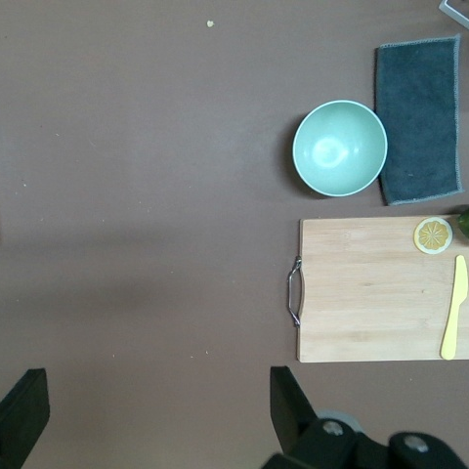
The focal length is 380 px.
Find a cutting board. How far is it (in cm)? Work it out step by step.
Position in the image: (376, 295)
Endpoints: (394, 217), (397, 360)
Size in pixels = √((397 - 394)² + (360 - 217)²) = 143 px
Real size ≈ 23.6 cm
Depth = focal length · real size / size in pixels = 380 · 23.6 / 143 = 62.7 cm
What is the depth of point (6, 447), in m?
0.115
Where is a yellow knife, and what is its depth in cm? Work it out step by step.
Position in the image: (459, 290)
Endpoints: (448, 358), (464, 258)
Size in pixels = √((464 - 448)² + (358 - 258)²) = 101 px
Real size ≈ 16.7 cm
Depth = focal length · real size / size in pixels = 380 · 16.7 / 101 = 62.8 cm
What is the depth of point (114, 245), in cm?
60.7
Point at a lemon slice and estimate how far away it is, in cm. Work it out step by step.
Position in the image: (433, 232)
Endpoints: (413, 235), (451, 235)
Size in pixels = 451 - 413 = 38 px
Real size ≈ 5.9 cm
Depth = focal length · real size / size in pixels = 380 · 5.9 / 38 = 59.0 cm
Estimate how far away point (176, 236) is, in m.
0.604
